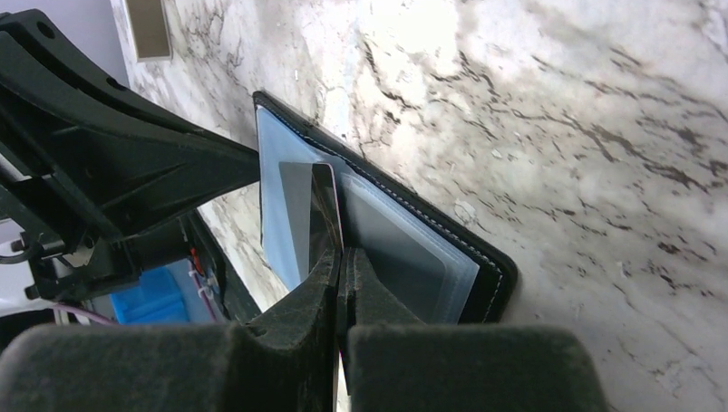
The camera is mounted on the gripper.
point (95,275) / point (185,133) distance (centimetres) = 26.5
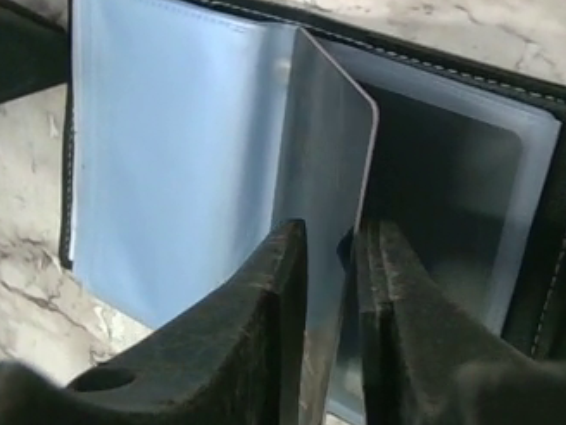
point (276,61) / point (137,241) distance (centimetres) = 7.3
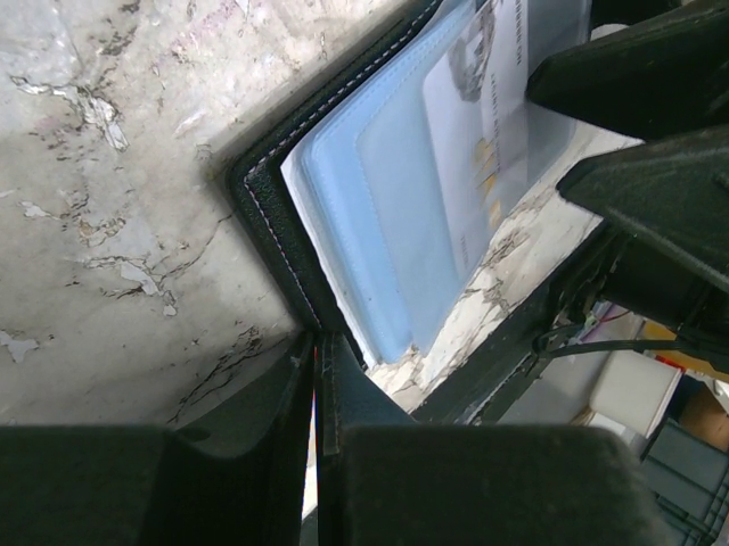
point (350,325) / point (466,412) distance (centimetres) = 19.0
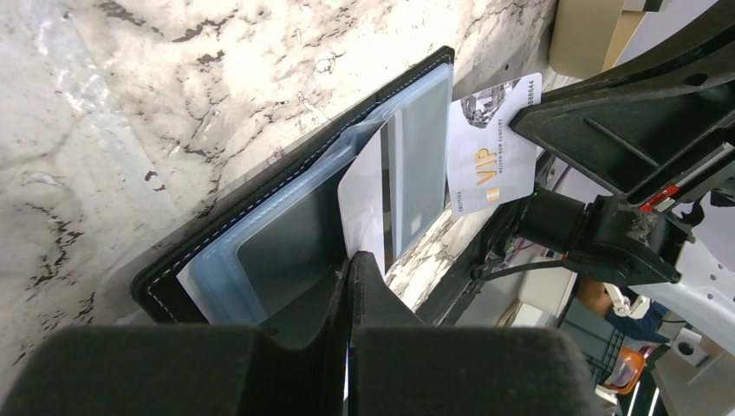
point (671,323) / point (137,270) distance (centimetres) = 93.8
